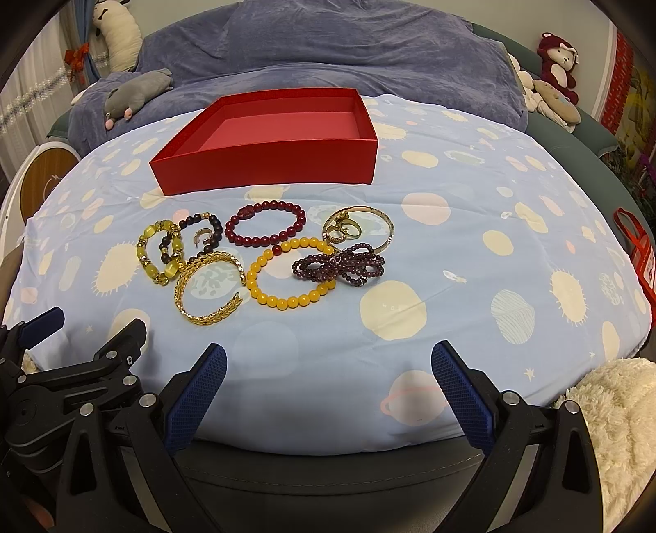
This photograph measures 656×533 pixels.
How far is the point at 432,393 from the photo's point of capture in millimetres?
132

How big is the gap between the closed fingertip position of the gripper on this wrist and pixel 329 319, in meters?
0.04

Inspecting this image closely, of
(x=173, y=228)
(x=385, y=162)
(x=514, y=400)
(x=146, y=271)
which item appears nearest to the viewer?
(x=514, y=400)

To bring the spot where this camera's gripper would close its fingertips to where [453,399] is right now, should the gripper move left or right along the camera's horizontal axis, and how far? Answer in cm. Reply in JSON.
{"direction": "right", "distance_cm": 5.0}

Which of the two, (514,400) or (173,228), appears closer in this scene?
(514,400)

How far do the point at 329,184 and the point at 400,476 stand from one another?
250 millimetres

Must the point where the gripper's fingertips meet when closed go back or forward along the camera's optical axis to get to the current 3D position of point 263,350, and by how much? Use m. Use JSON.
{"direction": "forward", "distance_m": 0.021}

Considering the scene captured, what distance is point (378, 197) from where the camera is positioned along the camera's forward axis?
23.5cm

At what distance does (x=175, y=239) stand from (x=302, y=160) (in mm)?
139

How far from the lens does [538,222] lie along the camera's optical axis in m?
0.23

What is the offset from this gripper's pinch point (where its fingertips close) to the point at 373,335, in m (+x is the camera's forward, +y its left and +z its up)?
(0.027, -0.027, -0.001)

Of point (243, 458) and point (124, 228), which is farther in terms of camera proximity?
point (124, 228)

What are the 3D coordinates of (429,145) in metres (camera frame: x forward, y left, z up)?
(0.313, -0.144, 0.189)

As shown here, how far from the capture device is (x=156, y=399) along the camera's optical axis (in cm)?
6.3

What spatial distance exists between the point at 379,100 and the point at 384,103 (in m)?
0.02

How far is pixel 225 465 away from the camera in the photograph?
11.0 cm

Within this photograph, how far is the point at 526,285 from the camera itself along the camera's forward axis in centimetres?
17.6

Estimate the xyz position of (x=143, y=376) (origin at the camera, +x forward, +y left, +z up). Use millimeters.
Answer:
(132, 129, -70)

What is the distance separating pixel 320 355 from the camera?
0.487 feet

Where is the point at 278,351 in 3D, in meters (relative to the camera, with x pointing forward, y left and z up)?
(0.150, 0.032, -0.046)

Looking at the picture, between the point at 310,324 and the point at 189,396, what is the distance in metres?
0.10

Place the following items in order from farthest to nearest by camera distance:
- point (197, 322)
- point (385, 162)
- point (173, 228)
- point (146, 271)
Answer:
point (385, 162), point (173, 228), point (146, 271), point (197, 322)

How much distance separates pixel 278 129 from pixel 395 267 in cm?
29.1

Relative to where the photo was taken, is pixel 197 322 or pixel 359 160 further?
pixel 359 160

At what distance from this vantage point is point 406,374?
14.0cm

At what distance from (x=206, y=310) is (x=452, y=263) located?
0.19 m

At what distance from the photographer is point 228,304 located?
16.4 centimetres
